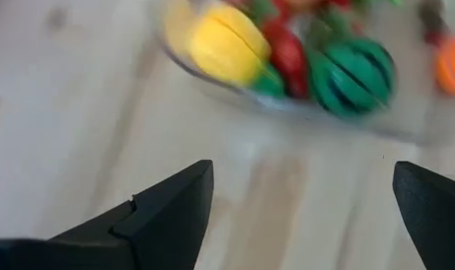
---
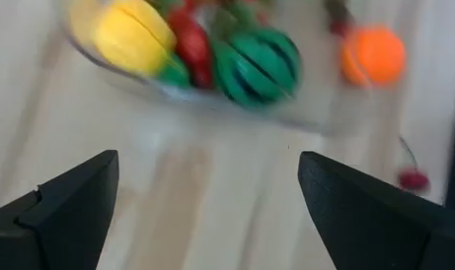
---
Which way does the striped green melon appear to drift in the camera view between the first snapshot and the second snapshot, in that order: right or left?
left
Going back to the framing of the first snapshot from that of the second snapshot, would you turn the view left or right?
left
